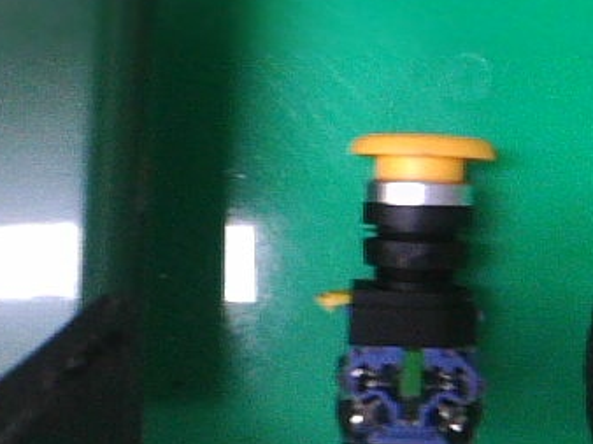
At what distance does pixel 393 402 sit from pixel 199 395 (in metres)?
0.060

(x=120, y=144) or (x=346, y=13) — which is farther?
(x=346, y=13)

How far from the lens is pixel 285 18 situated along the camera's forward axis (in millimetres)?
259

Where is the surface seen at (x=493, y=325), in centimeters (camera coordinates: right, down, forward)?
(5.7, 3.0, 25.1)

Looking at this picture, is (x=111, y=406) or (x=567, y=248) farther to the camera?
(x=567, y=248)

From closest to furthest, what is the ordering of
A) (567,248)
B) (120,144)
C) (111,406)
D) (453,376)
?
(111,406) < (120,144) < (453,376) < (567,248)

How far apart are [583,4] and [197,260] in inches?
5.51

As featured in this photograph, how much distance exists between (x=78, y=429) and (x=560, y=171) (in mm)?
192

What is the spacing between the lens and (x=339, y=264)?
0.253 m

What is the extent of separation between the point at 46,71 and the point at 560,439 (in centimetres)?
16.8

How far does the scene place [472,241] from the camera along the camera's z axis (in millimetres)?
253

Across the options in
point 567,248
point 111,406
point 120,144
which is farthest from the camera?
point 567,248

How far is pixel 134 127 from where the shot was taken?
0.194 metres

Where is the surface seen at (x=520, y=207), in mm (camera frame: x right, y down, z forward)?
(66, -4, 253)

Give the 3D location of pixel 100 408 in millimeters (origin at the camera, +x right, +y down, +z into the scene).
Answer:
(-21, 19, 97)

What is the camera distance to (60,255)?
18.9 cm

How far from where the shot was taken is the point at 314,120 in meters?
0.257

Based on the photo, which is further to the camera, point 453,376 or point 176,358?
point 176,358

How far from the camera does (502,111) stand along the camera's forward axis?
255mm

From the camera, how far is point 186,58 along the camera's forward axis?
25.7 centimetres

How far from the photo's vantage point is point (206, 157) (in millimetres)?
255

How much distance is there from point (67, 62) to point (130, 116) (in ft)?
0.059

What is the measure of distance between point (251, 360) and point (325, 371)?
0.069 feet
